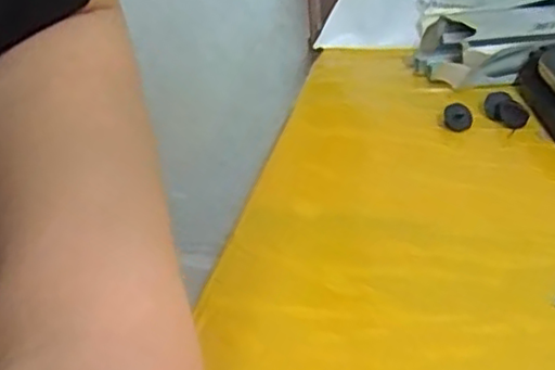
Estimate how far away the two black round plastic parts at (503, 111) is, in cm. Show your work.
Endpoints: (485, 98), (527, 124)
Actual size ≈ 2.9 cm
Apparent size = √((527 - 485)² + (124 - 98)²) = 49 px
Focal length ≈ 710 px
Distance = focal length × actual size / apparent size = 710 × 2.9 / 49 = 42.0 cm
